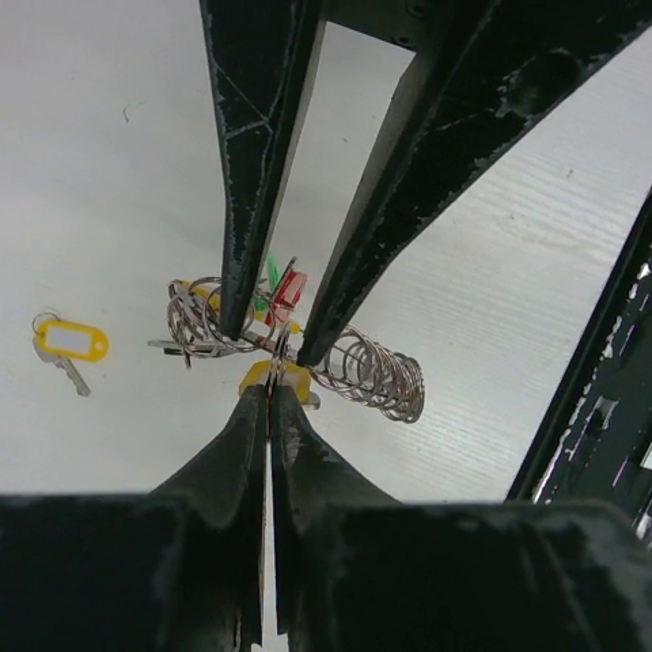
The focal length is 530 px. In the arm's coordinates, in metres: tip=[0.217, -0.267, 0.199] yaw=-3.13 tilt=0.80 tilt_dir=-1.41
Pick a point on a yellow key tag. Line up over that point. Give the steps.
Yellow key tag: pixel (74, 340)
Spot straight below the gripper: (317, 329)
Gap right in the picture ≈ -0.159 m
Gap up in the picture ≈ -0.007 m
Picture right, in the arm's axes = (cos(yaw), sin(yaw)) = (cos(-3.13), sin(-3.13)) = (-1.000, -0.012)
Picture up, in the arm's axes = (-sin(yaw), cos(yaw)) = (0.012, -1.000)
Move = gap right × picture right + gap up × picture up = -0.159 × (-1.000, -0.012) + (-0.007) × (0.012, -1.000) = (0.159, 0.009) m
Target = tip + move = (0.217, -0.267) + (0.159, 0.009) = (0.376, -0.258) m
Distance to move = √(0.159² + 0.009²) = 0.159 m
Already lined up (within 0.02 m)? 0.159 ≥ 0.02, so no
